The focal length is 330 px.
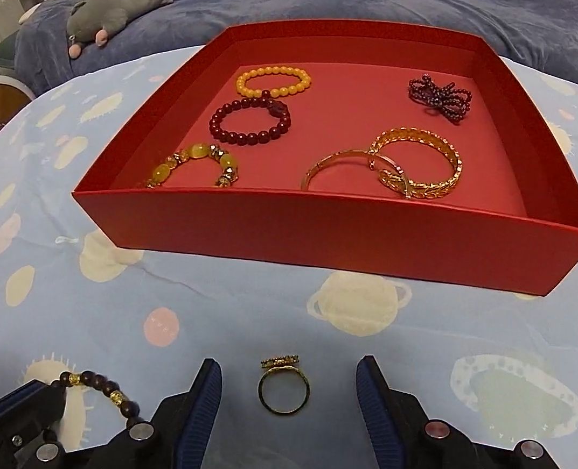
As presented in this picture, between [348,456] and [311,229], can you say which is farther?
[311,229]

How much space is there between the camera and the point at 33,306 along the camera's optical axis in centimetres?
16.5

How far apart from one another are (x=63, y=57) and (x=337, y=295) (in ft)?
4.08

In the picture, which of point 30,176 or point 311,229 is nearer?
point 311,229

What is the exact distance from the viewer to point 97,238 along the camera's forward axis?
0.19 meters

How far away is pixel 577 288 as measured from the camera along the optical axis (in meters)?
0.12

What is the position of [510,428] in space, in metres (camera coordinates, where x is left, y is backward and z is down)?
(-0.090, -0.094, 0.073)

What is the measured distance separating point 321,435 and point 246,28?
334 millimetres

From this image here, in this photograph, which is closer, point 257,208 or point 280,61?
point 257,208

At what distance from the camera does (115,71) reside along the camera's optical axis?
0.42 metres

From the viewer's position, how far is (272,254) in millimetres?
152

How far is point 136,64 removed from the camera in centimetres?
41.2

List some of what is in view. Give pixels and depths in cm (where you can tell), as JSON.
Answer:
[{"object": "gold ring", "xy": [282, 391]}, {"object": "red box", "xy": [342, 241], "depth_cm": 13.2}]

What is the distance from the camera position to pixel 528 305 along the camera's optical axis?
126 millimetres

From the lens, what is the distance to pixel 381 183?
183 millimetres

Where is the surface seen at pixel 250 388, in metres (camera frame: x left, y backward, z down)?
(0.016, -0.123, 0.061)

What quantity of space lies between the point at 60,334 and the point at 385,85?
29.8cm

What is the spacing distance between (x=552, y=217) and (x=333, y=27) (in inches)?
9.69
